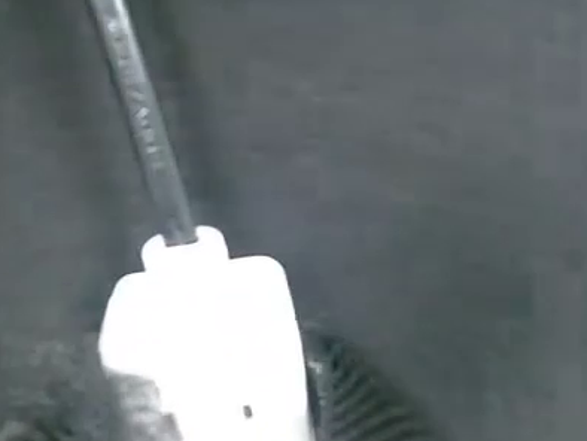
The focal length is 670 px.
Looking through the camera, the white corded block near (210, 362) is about one hundred nine millimetres away.
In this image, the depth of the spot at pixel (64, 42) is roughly one hundred nine millimetres.
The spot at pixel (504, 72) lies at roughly one hundred twenty-three millimetres from the camera.
